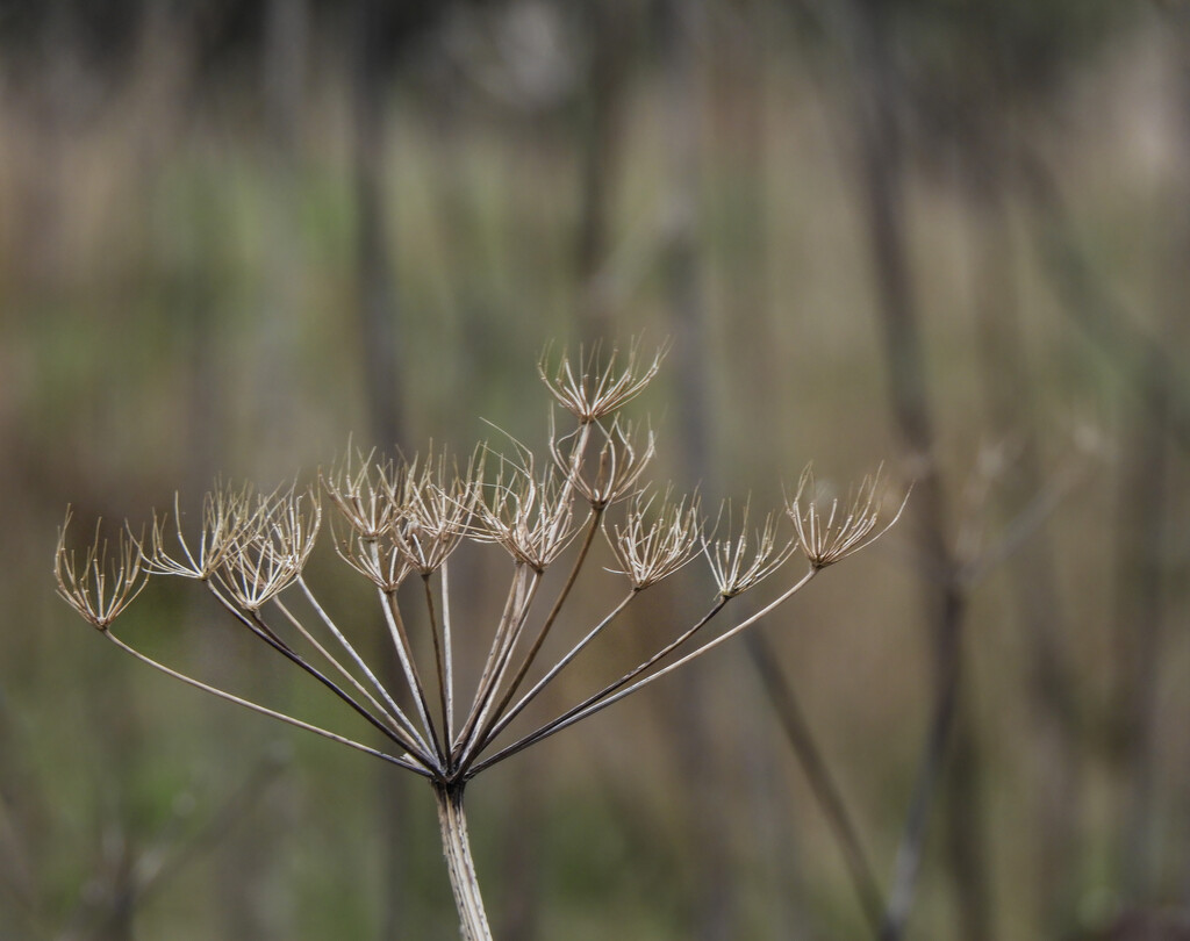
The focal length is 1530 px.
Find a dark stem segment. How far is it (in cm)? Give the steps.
Position in the image: (594, 698)
Opposite edges: (467, 777), (728, 601)
Size in the image = sqrt((728 - 467)^2 + (777 - 601)^2) = 315 px
Real size ≈ 4.9 cm
Distance = focal length * real size / size in the image = 1530 * 4.9 / 315 = 23.8 cm
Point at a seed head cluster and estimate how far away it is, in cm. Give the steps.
Position in the image: (459, 515)
Opposite edges: (85, 616), (900, 509)
Size in the image = sqrt((900 - 85)^2 + (616 - 509)^2) = 822 px
Real size ≈ 14.6 cm
Distance = focal length * real size / size in the image = 1530 * 14.6 / 822 = 27.2 cm
